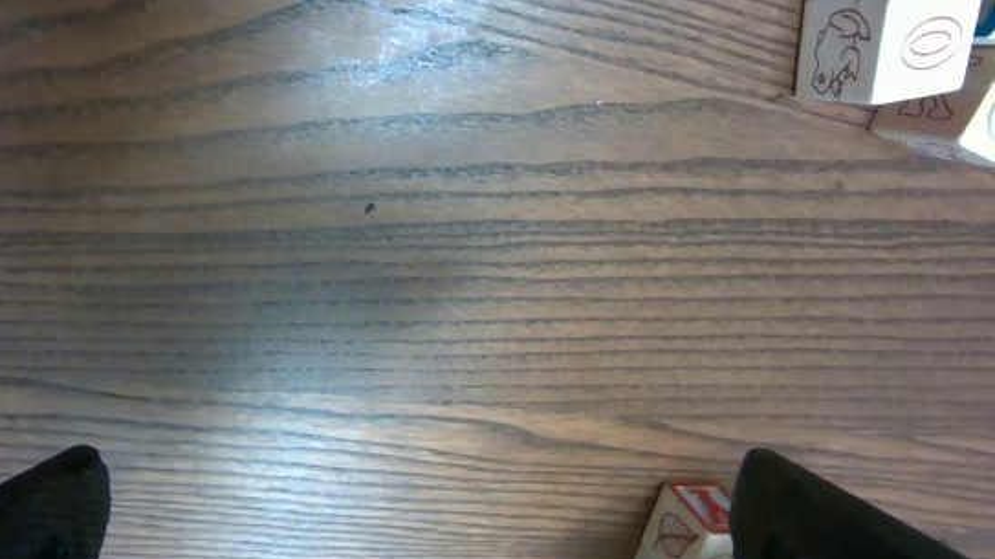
Along the direction of approach, how far does the cream cube at pixel <887, 39> lie ahead of the tips (centimetres)? A rough figure will do. Leave out the unit.
=> 10
If the gripper were to line up with the cream cube at pixel <887, 39>, would it shift left or right?
=> right
As seen by the hand camera, should the hand move up or down to line up on the cream cube at pixel <887, 39>?
=> up
